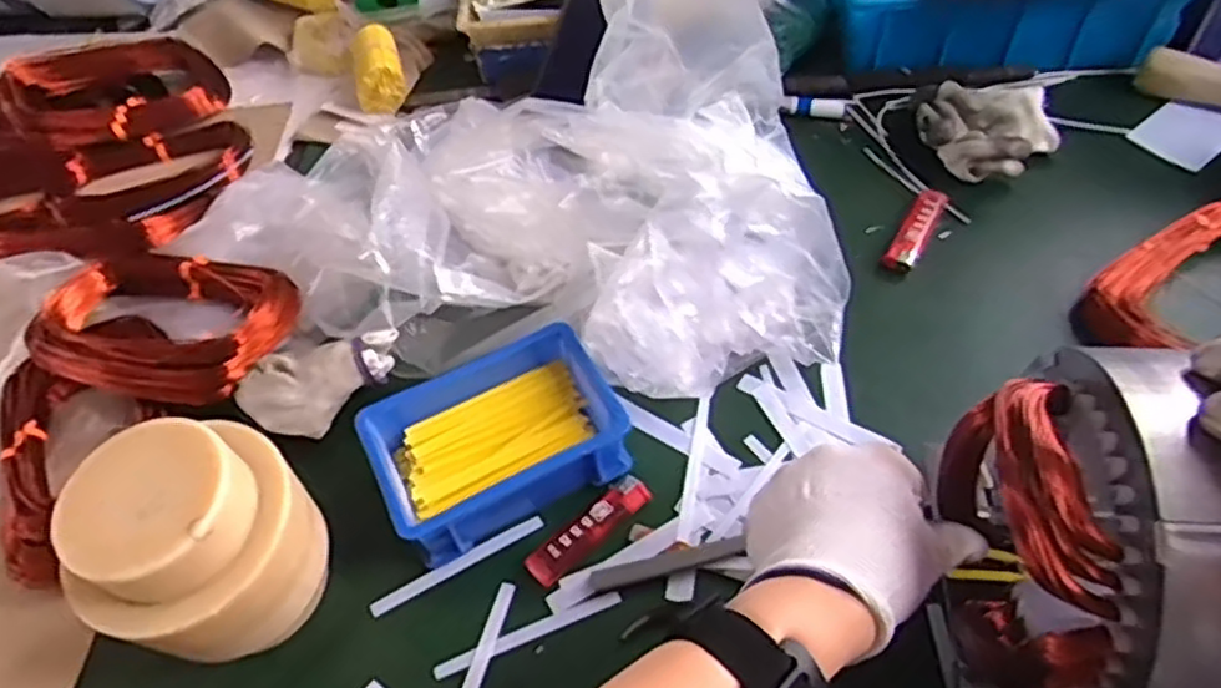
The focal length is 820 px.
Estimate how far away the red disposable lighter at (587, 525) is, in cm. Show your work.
Edge pixels: (533, 578), (643, 483)
Actual size ≈ 8.7 cm
Size in the image = √((643 - 533)² + (578 - 483)²) = 145 px
Distance from the camera = focal length · actual size / size in the image = 820 · 8.7 / 145 = 49.2 cm
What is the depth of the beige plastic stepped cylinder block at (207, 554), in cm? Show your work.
Edge pixels: (52, 540), (328, 540)
Actual size ≈ 14.5 cm
Size in the image = 328 - 52 = 276 px
Distance from the camera = focal length · actual size / size in the image = 820 · 14.5 / 276 = 43.1 cm
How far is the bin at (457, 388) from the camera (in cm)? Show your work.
Edge pixels: (382, 498), (616, 394)
Actual size ≈ 15.8 cm
Size in the image = √((616 - 382)² + (498 - 394)²) = 256 px
Distance from the camera = focal length · actual size / size in the image = 820 · 15.8 / 256 = 50.6 cm
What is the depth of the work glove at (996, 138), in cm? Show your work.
Edge pixels: (917, 131), (1058, 132)
Actual size ≈ 11.3 cm
Size in the image = √((1058 - 917)² + (132 - 131)²) = 141 px
Distance from the camera = focal length · actual size / size in the image = 820 · 11.3 / 141 = 65.7 cm
